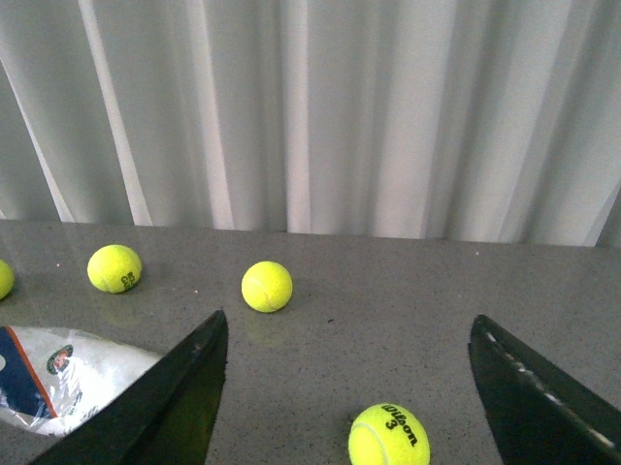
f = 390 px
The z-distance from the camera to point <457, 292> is 56.8cm.
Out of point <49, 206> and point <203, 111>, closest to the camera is point <203, 111>.
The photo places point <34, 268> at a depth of 60.7cm.
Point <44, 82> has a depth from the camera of 59.3cm.
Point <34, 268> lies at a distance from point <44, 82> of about 29.1cm.
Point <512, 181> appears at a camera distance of 63.0cm.
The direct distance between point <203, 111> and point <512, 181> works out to 51.2cm.
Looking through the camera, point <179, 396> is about 7.3cm away.
